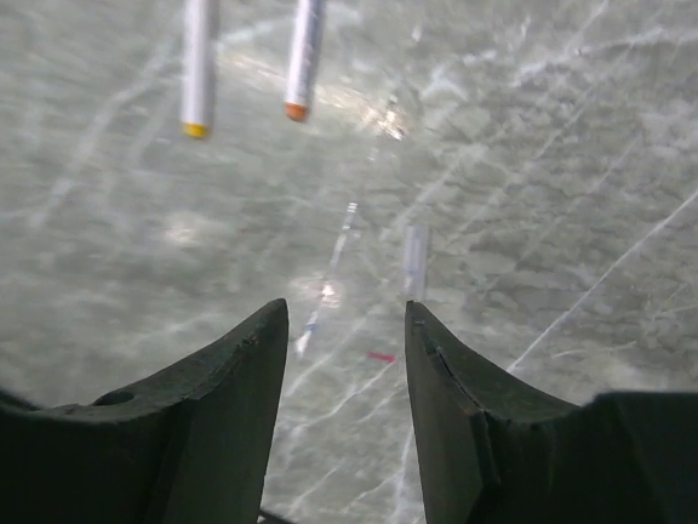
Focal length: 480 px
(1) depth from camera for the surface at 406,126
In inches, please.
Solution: 10.5
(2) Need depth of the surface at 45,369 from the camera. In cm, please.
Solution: 33.2
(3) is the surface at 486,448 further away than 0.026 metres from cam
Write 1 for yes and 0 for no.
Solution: 1
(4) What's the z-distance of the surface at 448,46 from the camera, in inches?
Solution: 10.1
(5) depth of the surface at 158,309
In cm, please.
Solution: 31.0
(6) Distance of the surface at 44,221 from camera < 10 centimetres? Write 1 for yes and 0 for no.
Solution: 0
